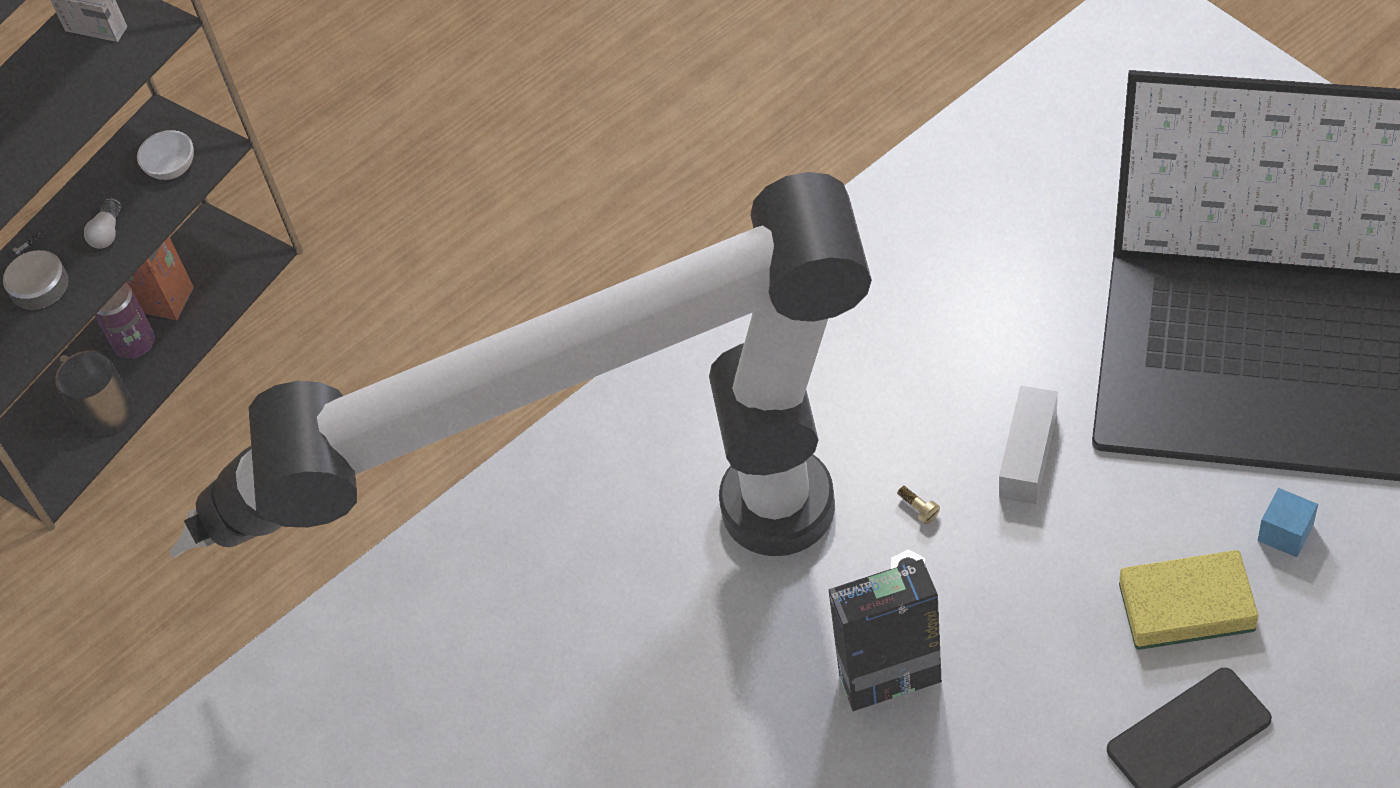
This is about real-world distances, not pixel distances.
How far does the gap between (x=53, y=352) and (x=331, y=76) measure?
81.2 centimetres

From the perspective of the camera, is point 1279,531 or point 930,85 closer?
point 1279,531

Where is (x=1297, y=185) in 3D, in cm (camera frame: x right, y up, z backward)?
(59.3, 20.7, -228.6)

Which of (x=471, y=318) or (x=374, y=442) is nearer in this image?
(x=374, y=442)

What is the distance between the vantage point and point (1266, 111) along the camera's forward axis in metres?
2.244

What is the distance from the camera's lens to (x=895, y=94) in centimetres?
364.9

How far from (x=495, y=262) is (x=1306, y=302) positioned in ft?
5.050

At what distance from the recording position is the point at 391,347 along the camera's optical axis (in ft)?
11.410

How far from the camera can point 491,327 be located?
11.412 feet

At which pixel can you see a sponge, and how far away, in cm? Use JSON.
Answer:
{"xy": [1188, 599], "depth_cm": 213.4}

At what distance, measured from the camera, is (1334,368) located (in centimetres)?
227.7

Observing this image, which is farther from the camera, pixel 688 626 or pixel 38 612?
pixel 38 612

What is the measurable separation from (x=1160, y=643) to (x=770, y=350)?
0.474 metres

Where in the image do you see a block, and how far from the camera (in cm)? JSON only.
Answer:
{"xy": [1028, 444], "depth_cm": 223.3}

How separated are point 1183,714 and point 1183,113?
0.593 metres

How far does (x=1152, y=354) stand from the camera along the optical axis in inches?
90.85

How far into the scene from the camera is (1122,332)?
2327 millimetres

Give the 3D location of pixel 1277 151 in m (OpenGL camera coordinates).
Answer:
(0.568, 0.239, -2.268)

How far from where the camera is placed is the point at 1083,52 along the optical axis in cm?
255.5
